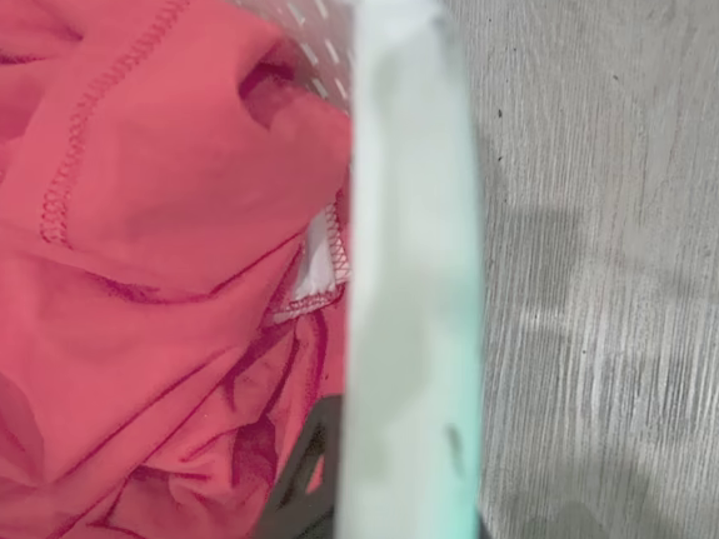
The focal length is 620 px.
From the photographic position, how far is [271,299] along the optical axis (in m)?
0.156

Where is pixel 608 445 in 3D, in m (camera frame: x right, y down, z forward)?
(0.133, 0.095, 0.325)

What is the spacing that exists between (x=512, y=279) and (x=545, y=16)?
148 mm

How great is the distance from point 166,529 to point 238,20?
0.123 meters

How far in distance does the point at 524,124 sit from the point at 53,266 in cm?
27.9

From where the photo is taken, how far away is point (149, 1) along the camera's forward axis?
12.5cm

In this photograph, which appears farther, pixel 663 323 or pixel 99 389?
pixel 663 323

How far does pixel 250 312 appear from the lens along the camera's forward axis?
14.3cm

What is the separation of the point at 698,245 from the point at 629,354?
69 mm

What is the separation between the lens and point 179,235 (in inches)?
4.99

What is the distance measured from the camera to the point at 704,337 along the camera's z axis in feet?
1.070

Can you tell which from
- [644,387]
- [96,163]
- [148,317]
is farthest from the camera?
[644,387]

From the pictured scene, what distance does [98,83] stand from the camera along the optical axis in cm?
11.8

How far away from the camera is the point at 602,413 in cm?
32.8

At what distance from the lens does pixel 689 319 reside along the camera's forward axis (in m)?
0.328

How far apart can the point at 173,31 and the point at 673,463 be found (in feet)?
1.051

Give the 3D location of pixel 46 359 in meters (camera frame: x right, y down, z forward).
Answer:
(-0.070, 0.020, 0.135)

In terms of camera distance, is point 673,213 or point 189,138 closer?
point 189,138

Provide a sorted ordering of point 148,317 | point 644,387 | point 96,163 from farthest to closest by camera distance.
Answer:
point 644,387
point 148,317
point 96,163

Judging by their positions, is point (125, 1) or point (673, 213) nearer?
point (125, 1)

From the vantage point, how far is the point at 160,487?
15.8 centimetres

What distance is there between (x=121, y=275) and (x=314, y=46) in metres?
0.067

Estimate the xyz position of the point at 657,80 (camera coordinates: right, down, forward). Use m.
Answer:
(0.161, -0.103, 0.341)
